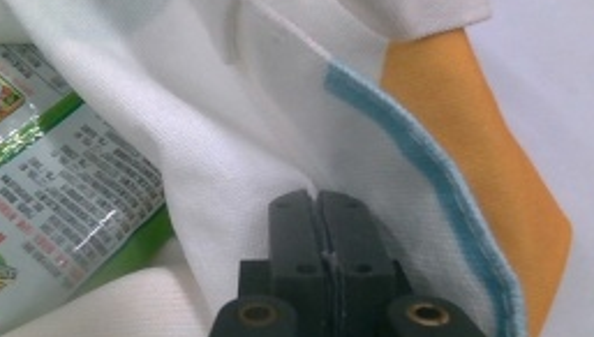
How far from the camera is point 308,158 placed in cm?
11.2

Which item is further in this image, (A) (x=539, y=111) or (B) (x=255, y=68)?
(A) (x=539, y=111)

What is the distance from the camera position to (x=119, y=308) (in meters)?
0.13

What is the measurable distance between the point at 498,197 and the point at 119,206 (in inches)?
3.98

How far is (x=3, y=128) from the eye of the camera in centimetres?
15.6

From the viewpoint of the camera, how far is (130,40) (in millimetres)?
134

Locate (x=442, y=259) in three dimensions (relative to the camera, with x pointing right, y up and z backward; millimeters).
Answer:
(26, -17, -92)

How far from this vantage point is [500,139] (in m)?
0.12

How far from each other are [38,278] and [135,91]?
58 mm

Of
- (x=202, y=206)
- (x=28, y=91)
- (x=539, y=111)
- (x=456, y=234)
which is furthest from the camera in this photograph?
(x=539, y=111)

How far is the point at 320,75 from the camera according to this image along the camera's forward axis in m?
0.10

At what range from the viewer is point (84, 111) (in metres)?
0.16

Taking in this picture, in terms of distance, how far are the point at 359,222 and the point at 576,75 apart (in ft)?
0.62

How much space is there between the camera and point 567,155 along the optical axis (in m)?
0.21

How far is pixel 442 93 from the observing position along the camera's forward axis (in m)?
0.12

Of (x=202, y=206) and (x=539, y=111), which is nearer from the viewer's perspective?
(x=202, y=206)

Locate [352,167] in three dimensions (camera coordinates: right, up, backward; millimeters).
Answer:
(11, 0, -104)

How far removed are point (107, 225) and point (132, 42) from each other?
5.1 cm

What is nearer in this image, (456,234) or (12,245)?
(456,234)

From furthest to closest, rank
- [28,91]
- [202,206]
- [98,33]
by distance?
1. [28,91]
2. [98,33]
3. [202,206]

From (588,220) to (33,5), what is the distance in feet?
0.67

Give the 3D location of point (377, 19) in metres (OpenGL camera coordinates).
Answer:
(0.017, 0.032, -0.112)
